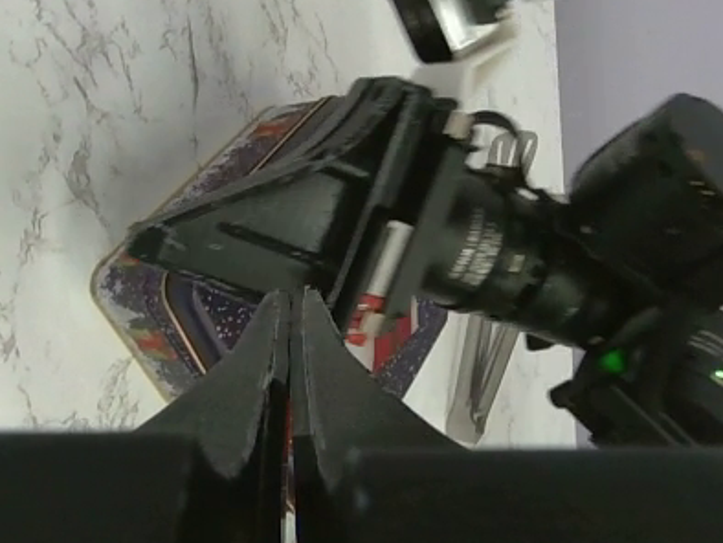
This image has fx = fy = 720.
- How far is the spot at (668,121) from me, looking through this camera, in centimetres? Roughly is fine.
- Approximately 26 cm
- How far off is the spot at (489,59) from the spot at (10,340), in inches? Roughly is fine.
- Approximately 9 in
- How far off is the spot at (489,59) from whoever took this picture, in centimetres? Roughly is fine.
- Approximately 29 cm
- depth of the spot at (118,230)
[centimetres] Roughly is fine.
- Approximately 34 cm
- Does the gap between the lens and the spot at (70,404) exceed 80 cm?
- No
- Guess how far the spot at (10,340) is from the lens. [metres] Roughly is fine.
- Approximately 0.30 m
